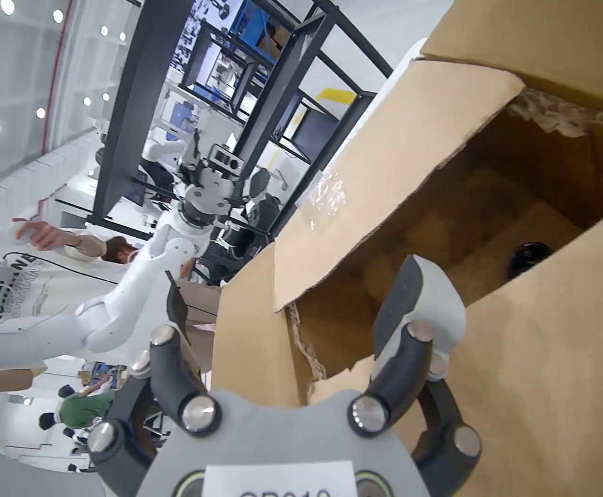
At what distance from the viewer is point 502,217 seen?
0.228 m

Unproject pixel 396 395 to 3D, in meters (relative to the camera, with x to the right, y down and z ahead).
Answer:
(0.028, 0.042, 0.063)

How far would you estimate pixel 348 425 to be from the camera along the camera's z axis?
0.186 feet

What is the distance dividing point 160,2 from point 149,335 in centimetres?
67.8

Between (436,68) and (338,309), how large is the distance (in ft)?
0.807

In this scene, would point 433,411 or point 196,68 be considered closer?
point 433,411

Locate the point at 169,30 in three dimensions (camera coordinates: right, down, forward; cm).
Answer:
(-32.8, -54.7, 53.9)

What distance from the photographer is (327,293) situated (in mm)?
284

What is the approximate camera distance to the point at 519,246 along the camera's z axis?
0.679 ft

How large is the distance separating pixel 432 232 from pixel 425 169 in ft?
0.570

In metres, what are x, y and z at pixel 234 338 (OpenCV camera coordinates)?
(-0.072, 0.109, 0.261)

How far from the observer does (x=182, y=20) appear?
0.593 metres

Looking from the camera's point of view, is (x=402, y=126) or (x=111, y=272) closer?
(x=402, y=126)

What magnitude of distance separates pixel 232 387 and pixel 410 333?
21.8cm

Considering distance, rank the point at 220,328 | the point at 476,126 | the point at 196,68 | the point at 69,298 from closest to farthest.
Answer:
the point at 476,126
the point at 220,328
the point at 69,298
the point at 196,68

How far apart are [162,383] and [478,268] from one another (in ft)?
0.928

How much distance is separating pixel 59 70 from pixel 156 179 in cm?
378.4

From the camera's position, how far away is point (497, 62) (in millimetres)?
120

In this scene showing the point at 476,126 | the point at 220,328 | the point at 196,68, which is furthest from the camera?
the point at 196,68

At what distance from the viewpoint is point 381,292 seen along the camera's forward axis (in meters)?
0.317

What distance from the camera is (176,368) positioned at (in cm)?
6.7

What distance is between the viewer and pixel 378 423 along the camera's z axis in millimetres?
55

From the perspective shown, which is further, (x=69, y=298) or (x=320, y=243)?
(x=69, y=298)
